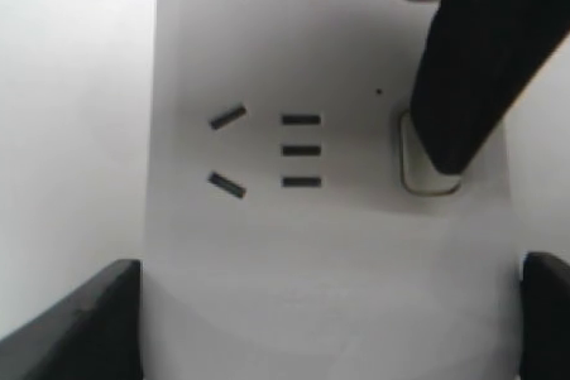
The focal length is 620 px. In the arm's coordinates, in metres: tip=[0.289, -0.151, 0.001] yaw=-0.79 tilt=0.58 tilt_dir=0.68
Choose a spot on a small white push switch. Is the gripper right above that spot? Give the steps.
Small white push switch: at (417, 186)
Going straight down, the gripper lands at: (334, 327)
Gap right in the picture ≈ 0.013 m
Gap up in the picture ≈ 0.025 m
Picture right, in the arm's axes = (cos(yaw), sin(yaw)) = (cos(-0.79), sin(-0.79)) = (0.704, -0.710)
Picture up, in the arm's axes = (-sin(yaw), cos(yaw)) = (0.710, 0.704)
Move = gap right * picture right + gap up * picture up = 0.013 * (0.704, -0.710) + 0.025 * (0.710, 0.704) = (0.027, 0.008) m
New position = tip + move = (0.289, -0.151) + (0.027, 0.008) = (0.316, -0.143) m
Length of the move = sqrt(0.027^2 + 0.008^2) = 0.028 m
Lined up (within 0.02 m)? 0.028 >= 0.02, so no
